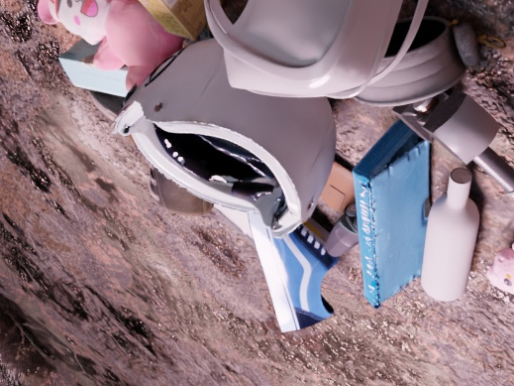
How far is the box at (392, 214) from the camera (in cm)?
99.1
